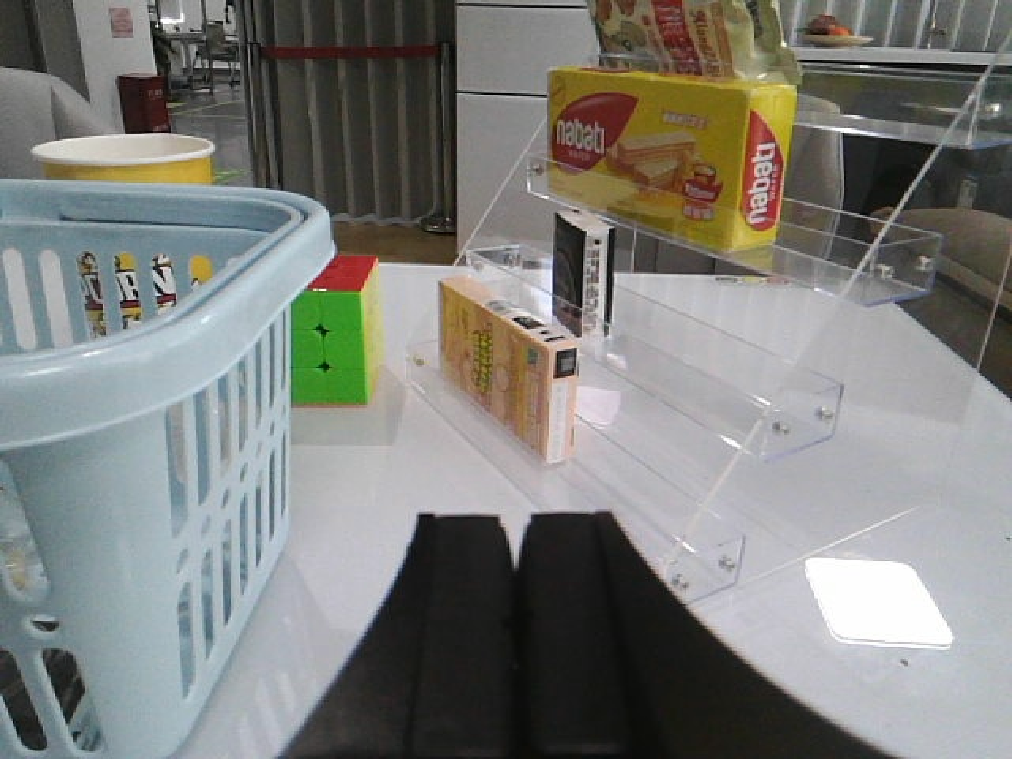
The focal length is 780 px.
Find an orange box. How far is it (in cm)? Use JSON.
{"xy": [506, 364], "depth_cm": 51.8}
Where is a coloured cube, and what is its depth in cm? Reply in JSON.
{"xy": [336, 331], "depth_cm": 55.8}
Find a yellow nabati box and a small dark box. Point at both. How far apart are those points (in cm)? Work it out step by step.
Yellow nabati box: pixel (672, 143), depth ≈ 47.4 cm
Small dark box: pixel (584, 274), depth ≈ 50.0 cm
Gap in the image plane ≈ 9.2 cm
Depth gap = 50.0 - 47.4 = 2.6 cm
Total distance = √(gap in the image plane² + depth gap²) = √(9.2² + 2.6²) = 9.6 cm
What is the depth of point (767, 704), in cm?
7.1
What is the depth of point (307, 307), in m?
0.550
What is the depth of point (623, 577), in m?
0.092
